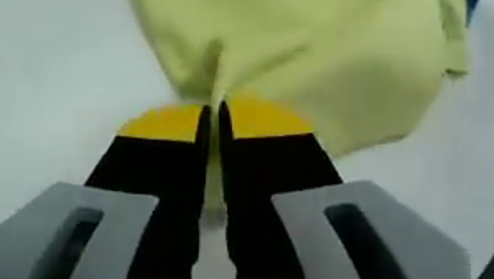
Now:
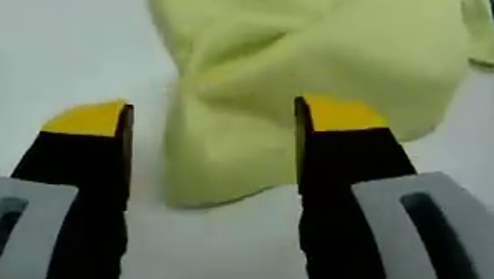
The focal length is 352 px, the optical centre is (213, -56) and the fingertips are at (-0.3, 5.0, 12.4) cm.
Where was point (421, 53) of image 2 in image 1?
[394, 59]
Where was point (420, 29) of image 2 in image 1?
[392, 32]
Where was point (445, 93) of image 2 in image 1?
[418, 101]
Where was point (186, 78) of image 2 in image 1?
[169, 74]
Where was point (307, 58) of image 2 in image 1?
[281, 57]
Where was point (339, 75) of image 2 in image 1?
[316, 79]
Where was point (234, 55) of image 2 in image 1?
[212, 51]
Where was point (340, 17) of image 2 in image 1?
[315, 16]
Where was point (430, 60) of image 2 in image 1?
[402, 66]
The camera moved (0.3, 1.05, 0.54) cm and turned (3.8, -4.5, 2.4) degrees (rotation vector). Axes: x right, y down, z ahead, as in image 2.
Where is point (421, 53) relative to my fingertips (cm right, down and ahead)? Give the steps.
Same point in image 1: (394, 59)
Lens distortion: too large to triangulate
Estimated depth: about 15.9 cm
Right of the camera: about 11.3 cm
Down from the camera: about 5.9 cm
From the fingertips = (right, down, depth) - fingertips = (11.3, 5.9, 15.9) - (-0.3, 5.0, 12.4) = (11.6, 0.9, 3.5) cm
If I closed now, would that point be between the fingertips? no
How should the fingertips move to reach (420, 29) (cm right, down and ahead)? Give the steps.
Same point in image 1: (392, 32)
Lens distortion: too large to triangulate
Estimated depth: about 16.9 cm
Right of the camera: about 11.6 cm
Down from the camera: about 4.7 cm
From the fingertips = (right, down, depth) - fingertips = (11.6, 4.7, 16.9) - (-0.3, 5.0, 12.4) = (11.9, -0.3, 4.5) cm
If I closed now, would that point be between the fingertips? no
